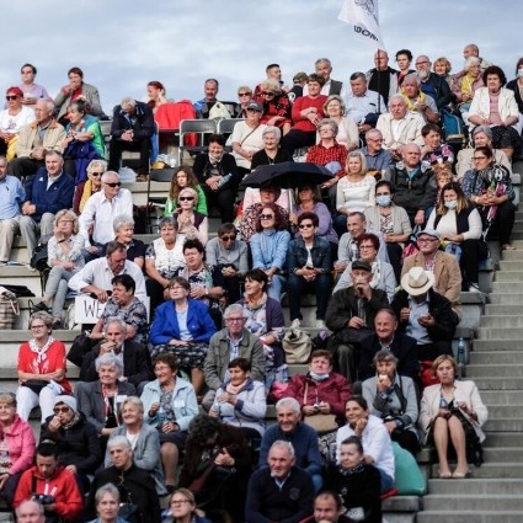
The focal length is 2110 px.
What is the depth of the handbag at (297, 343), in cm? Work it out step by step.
Endpoints: (297, 326), (297, 364)
Actual size ≈ 30.9 cm
Apparent size = 364 - 326 = 38 px
Depth = focal length · actual size / apparent size = 2110 · 30.9 / 38 = 1715.8 cm
